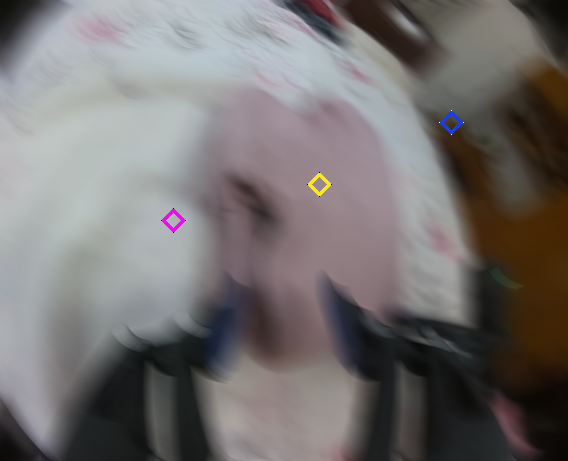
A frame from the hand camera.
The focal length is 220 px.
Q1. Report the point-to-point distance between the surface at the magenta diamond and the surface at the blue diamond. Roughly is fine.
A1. ~251 cm

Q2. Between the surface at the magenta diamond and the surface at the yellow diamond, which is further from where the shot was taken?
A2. the surface at the yellow diamond

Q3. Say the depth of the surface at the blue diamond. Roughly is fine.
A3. ~151 cm

